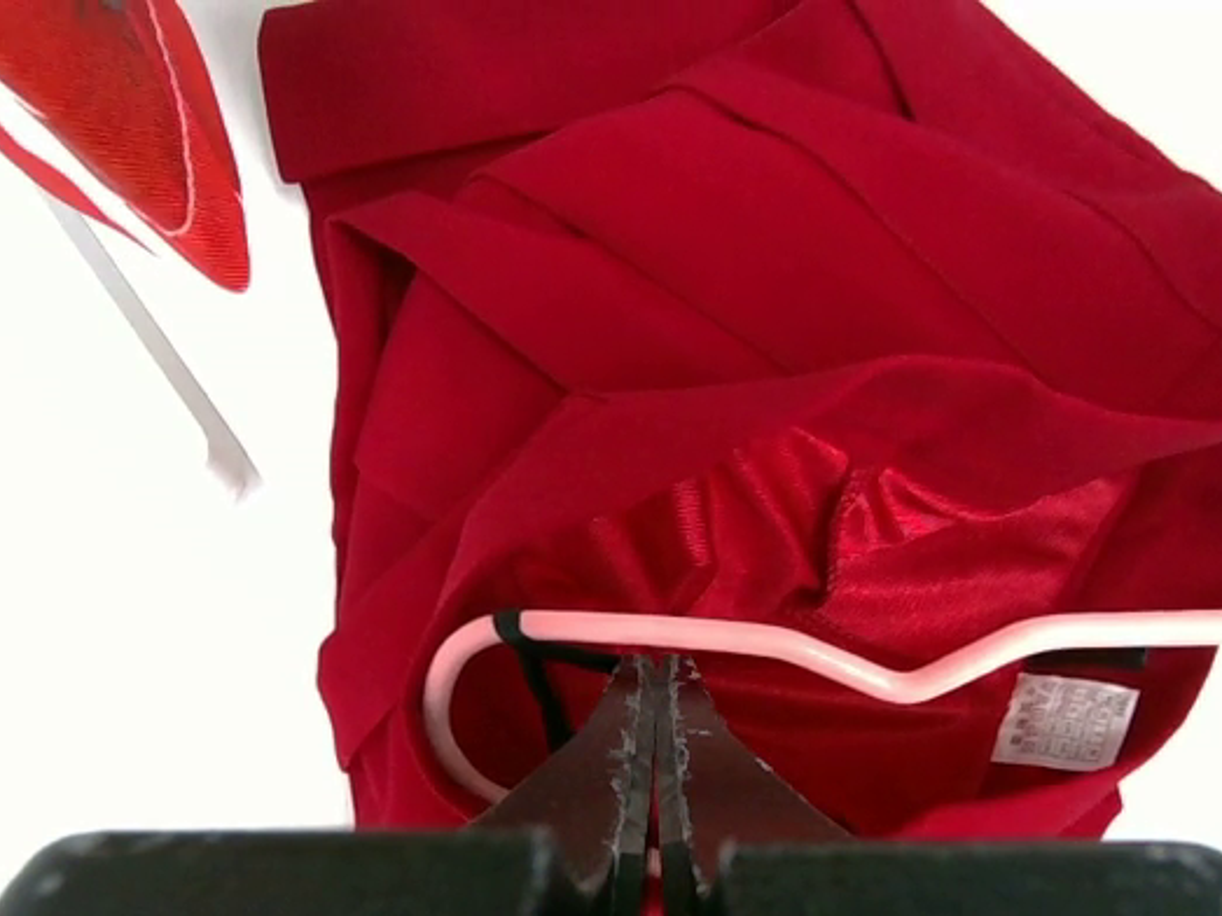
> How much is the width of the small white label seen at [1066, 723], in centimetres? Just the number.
3.4
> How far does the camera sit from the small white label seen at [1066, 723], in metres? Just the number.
0.263
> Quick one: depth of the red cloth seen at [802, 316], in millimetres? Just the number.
257
